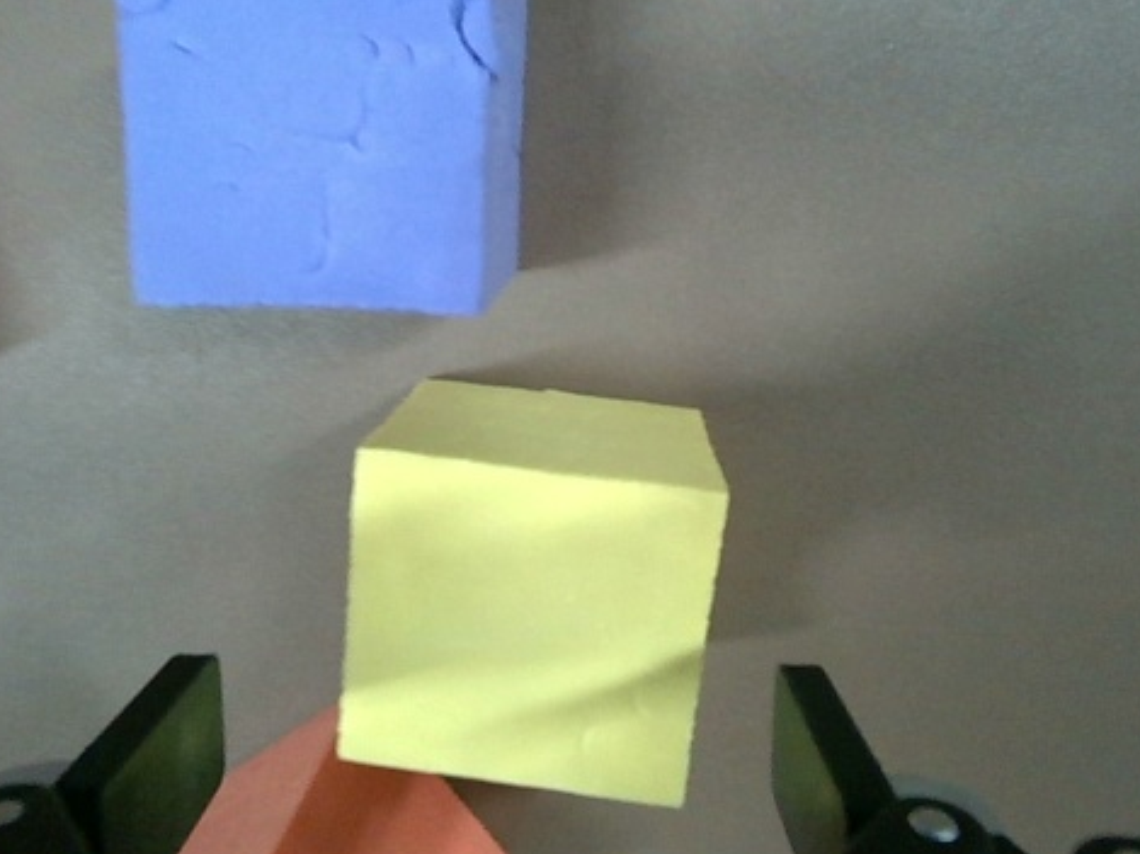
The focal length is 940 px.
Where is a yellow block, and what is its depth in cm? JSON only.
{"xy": [537, 530], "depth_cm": 16.1}
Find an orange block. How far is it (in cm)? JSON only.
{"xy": [311, 838], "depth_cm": 18.6}
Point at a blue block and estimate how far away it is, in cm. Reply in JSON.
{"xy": [321, 69], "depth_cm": 14.8}
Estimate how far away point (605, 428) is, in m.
0.190
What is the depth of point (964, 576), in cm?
22.0
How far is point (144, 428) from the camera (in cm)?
22.4
